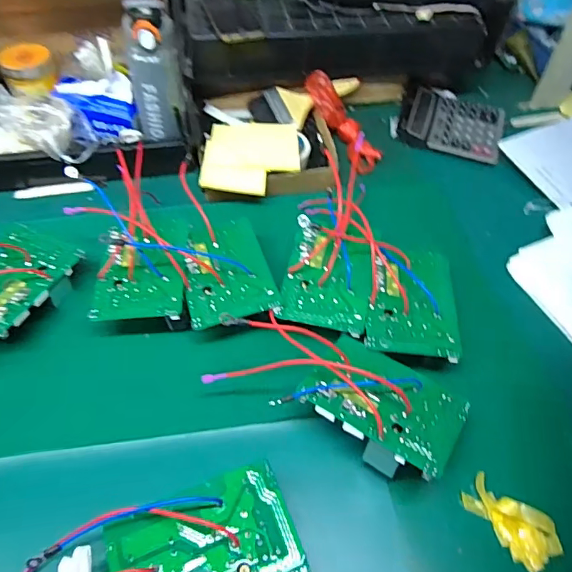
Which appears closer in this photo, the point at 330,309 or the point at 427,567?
the point at 427,567

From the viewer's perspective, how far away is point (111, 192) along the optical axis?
796 millimetres

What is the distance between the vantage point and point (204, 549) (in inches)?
16.69

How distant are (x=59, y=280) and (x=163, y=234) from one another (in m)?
0.143

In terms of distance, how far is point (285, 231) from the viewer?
2.174 ft

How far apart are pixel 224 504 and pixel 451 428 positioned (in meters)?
0.237

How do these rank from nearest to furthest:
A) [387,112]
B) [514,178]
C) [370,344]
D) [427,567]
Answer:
[427,567], [370,344], [514,178], [387,112]

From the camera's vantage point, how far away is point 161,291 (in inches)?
23.33

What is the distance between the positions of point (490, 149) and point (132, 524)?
800mm

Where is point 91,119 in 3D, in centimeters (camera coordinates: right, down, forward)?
(-29.9, -25.6, 73.7)

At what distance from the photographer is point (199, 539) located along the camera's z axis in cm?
43.0

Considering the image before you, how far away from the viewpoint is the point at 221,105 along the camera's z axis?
875 mm

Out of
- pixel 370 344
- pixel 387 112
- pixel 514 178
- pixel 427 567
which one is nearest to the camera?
pixel 427 567

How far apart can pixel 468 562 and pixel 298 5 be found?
2.906 feet

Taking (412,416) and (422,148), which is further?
(422,148)

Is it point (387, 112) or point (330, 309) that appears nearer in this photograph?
point (330, 309)

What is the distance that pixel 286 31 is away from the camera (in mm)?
830

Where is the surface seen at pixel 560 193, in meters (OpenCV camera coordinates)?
(0.446, -0.151, 0.781)

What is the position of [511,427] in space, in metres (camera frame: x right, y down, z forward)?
(0.265, 0.167, 0.565)

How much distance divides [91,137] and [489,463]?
2.297 feet

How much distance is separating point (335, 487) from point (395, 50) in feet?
2.487

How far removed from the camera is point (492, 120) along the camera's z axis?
89.2 centimetres

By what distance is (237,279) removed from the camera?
60.7 centimetres
